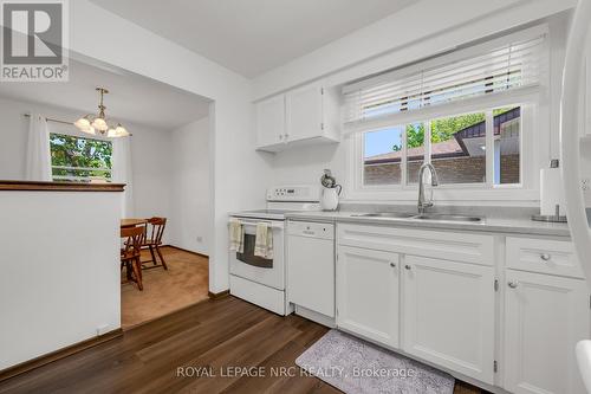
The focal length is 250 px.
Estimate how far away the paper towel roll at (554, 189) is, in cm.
141.9
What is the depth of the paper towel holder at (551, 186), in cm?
140.2
